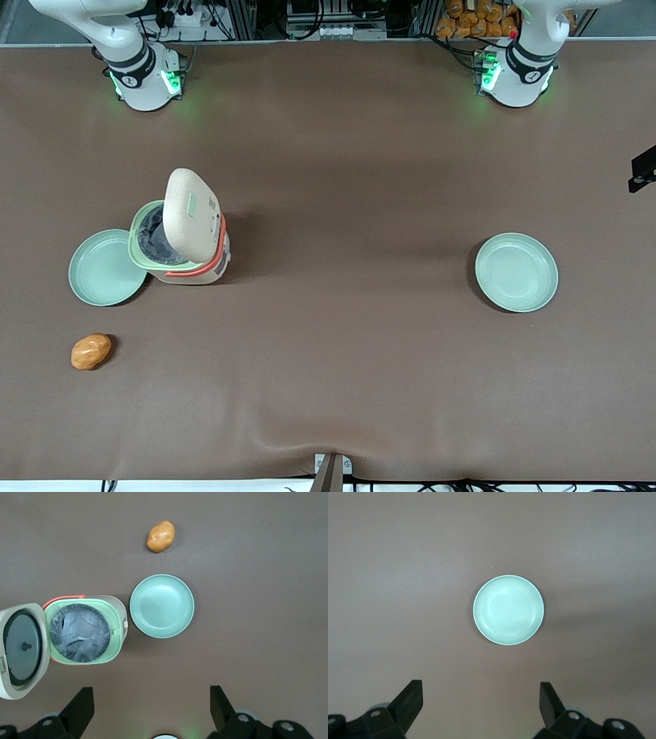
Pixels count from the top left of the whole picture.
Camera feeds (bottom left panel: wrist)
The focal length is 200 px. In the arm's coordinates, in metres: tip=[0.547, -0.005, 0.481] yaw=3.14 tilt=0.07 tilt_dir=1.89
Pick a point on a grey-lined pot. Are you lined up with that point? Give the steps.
Grey-lined pot: at (82, 633)
Where the gripper would land: (160, 602)
Offset right in the picture ≈ -0.176 m
Offset up in the picture ≈ -0.041 m
Picture right, in the arm's axes = (cos(yaw), sin(yaw)) = (cos(3.14), sin(3.14)) = (-1.000, 0.002)
Picture up, in the arm's axes = (-sin(yaw), cos(yaw)) = (-0.002, -1.000)
Move = offset right * picture right + offset up * picture up = -0.176 * (-1.000, 0.002) + (-0.041) * (-0.002, -1.000) = (0.176, 0.041) m
New position = tip + move = (0.547, -0.005) + (0.176, 0.041) = (0.723, 0.036) m
Distance to move = sqrt(0.176^2 + 0.041^2) = 0.181 m
Lined up (within 0.02 m)? 0.181 >= 0.02, so no
